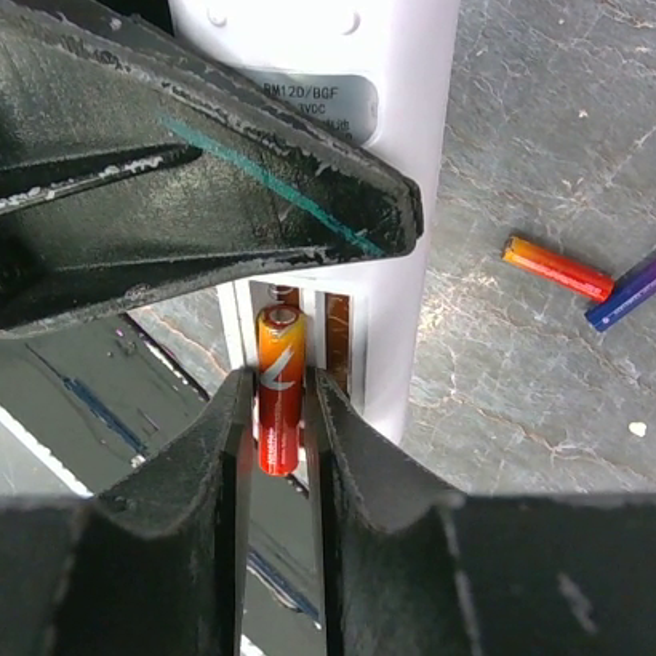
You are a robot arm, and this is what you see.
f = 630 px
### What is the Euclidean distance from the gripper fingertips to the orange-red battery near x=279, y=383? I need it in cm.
Around 1.3 cm, I'd say.

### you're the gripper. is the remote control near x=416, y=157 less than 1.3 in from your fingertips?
No

